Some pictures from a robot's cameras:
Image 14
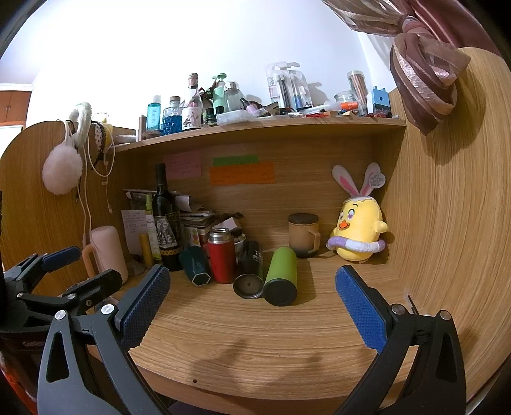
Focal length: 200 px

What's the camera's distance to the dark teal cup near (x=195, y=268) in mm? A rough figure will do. ~433 millimetres
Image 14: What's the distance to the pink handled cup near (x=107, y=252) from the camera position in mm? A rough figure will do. ~377 millimetres
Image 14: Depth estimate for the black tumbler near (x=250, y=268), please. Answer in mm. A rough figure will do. ~400 millimetres
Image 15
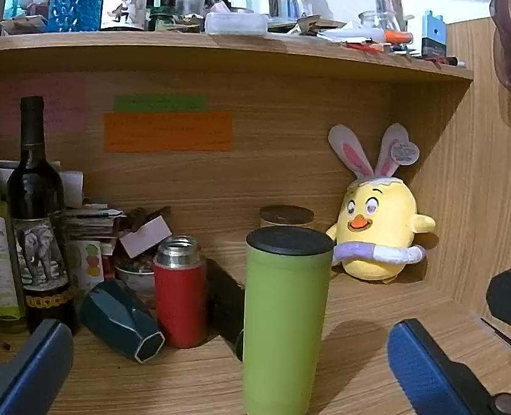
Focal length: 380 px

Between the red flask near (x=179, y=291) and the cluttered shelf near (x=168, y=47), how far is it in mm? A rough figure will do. ~263 millimetres
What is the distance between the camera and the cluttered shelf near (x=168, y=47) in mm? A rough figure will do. ~362 millimetres
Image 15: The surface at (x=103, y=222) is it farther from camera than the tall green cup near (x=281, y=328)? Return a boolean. True
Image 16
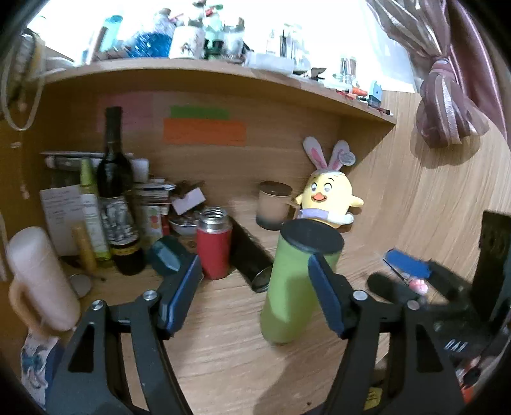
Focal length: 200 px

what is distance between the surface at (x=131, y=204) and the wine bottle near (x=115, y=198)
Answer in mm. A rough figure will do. ~33 millimetres
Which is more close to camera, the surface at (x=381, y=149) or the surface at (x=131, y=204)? The surface at (x=131, y=204)
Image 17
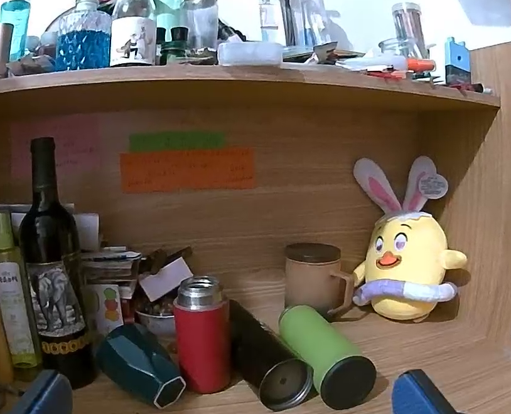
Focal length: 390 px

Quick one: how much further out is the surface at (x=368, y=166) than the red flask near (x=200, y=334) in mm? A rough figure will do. ~265 millimetres
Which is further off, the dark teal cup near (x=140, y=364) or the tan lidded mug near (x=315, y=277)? The tan lidded mug
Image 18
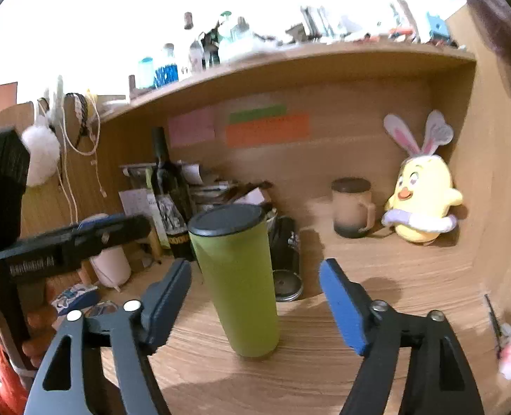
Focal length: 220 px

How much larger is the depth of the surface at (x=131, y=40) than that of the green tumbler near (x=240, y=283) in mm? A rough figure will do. ~321 millimetres
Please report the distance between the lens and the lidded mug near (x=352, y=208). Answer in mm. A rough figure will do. ~411 millimetres
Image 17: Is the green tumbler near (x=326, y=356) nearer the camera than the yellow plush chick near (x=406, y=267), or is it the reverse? The green tumbler
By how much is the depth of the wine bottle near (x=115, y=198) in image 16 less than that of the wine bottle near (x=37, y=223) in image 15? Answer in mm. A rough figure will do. 123 millimetres
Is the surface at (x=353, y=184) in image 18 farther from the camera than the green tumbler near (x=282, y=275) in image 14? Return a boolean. True
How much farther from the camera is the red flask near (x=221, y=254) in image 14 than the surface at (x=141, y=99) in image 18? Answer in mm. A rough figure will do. 109 millimetres
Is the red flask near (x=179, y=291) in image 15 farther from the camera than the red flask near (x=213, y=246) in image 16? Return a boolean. True
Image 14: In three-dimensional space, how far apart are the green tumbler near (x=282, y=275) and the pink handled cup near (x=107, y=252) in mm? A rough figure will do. ~410 millimetres
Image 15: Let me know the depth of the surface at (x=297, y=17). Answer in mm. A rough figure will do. ~575 millimetres
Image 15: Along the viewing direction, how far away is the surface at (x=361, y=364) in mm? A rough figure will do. ~406 millimetres
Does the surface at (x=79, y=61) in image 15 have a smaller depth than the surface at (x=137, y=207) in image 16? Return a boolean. False
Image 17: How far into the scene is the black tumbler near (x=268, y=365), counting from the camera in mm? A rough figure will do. ~365 millimetres
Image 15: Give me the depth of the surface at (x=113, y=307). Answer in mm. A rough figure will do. ~392 millimetres
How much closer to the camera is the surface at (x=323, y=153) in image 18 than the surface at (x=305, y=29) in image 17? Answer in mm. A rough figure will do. 97 millimetres
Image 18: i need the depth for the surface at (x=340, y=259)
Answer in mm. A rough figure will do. ~384 millimetres
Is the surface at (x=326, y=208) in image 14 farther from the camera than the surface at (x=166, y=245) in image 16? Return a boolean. True
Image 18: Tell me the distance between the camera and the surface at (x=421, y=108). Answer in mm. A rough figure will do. ~357 millimetres
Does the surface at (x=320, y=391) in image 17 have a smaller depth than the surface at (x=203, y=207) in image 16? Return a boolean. True
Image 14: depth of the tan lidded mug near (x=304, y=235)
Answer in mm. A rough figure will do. ~526 millimetres
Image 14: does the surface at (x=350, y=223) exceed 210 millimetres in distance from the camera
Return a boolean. True
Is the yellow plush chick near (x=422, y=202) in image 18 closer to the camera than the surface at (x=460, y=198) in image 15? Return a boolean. True
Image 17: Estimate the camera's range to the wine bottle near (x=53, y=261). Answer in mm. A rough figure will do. ~368 millimetres
